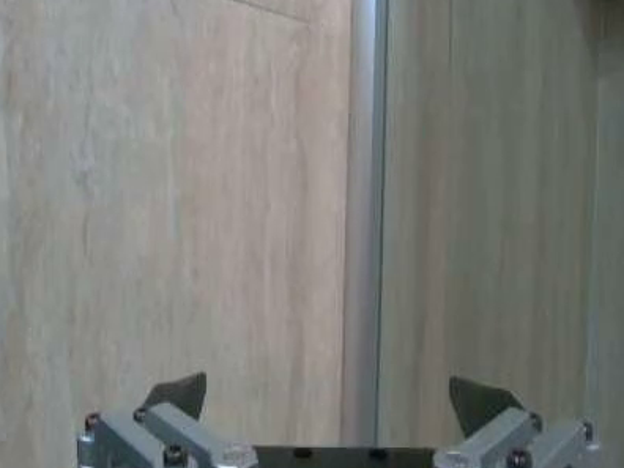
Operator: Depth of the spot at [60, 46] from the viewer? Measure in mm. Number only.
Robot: 445
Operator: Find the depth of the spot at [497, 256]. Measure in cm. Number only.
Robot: 53.7
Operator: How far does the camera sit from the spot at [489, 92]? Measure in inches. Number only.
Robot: 21.5
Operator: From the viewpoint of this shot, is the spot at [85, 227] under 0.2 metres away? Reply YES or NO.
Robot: NO
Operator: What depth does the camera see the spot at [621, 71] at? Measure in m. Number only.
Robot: 0.454
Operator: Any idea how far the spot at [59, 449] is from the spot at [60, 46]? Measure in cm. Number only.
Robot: 27.0
